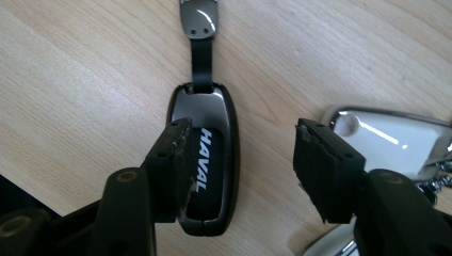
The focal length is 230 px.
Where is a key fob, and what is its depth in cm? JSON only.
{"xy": [205, 219], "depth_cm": 13.0}
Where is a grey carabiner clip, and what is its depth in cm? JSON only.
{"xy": [196, 19], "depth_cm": 12.5}
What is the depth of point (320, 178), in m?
0.077
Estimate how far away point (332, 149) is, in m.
0.073
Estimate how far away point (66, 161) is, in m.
0.148
